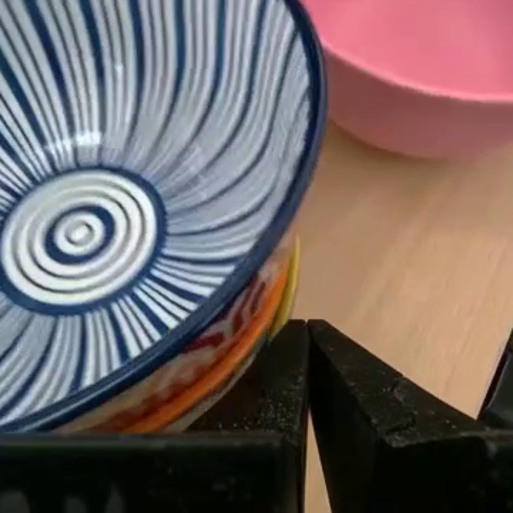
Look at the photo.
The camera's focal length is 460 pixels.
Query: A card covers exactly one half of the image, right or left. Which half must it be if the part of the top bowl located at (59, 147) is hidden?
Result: Left
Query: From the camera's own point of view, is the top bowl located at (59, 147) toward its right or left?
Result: Left
